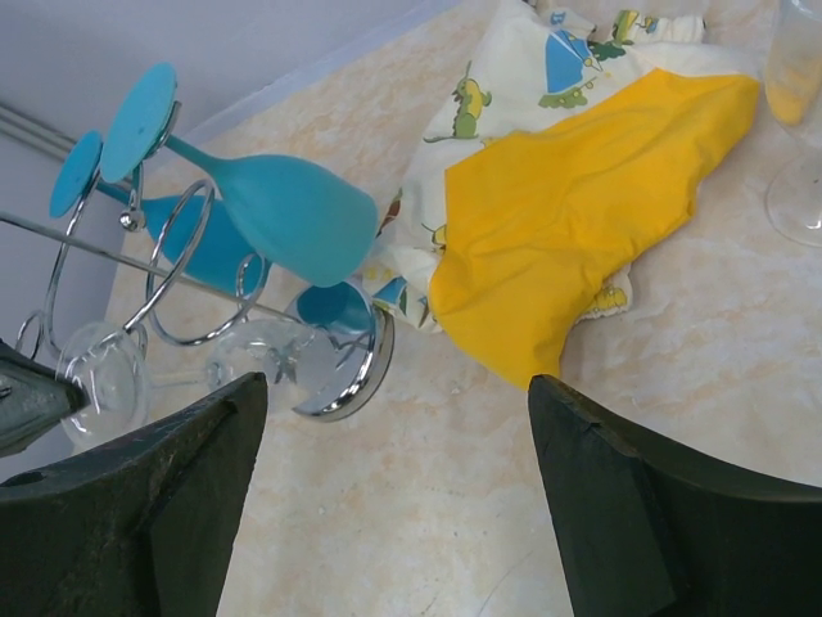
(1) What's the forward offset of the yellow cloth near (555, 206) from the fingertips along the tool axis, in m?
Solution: 0.223 m.
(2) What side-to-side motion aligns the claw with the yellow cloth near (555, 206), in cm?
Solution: Right by 11.3 cm.
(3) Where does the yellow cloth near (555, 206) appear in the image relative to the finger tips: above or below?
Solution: Above.
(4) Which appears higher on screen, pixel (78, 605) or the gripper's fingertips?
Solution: The gripper's fingertips.
